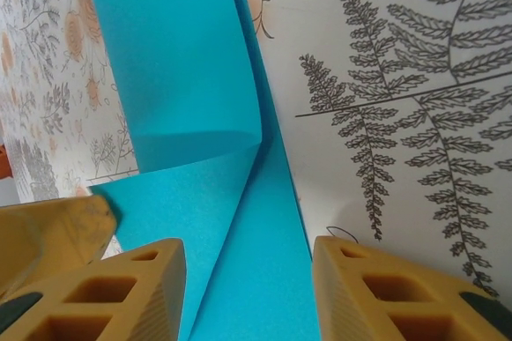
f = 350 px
[request] need to line the fingers up with the paper at pixel (390, 21), which way, left or right? Use a full sentence.
[reply] The paper at pixel (390, 21) is positioned to the gripper's right.
[request] how much further does the gripper need to advance to be level with the paper at pixel (390, 21)
Use a full sentence.
[reply] Only counting the approach direction, the paper at pixel (390, 21) is forward of the fingertip plane by 0.006 metres.
